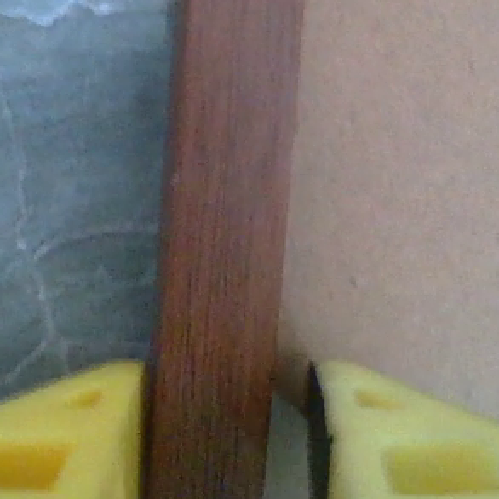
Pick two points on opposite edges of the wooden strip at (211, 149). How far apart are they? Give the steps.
Real size ≈ 1.6 cm
Endpoints: (168, 146), (290, 156)
Size in the image = √((290 - 168)² + (156 - 146)²) = 122 px
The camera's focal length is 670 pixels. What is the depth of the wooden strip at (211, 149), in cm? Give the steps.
Depth = focal length × real size / size in the image = 670 × 1.6 / 122 = 8.8 cm
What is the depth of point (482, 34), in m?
0.11
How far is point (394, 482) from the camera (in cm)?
7.0
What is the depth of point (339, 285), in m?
0.10
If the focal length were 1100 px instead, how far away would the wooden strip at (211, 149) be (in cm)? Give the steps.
Depth = focal length × real size / size in the image = 1100 × 1.6 / 122 = 14.4 cm
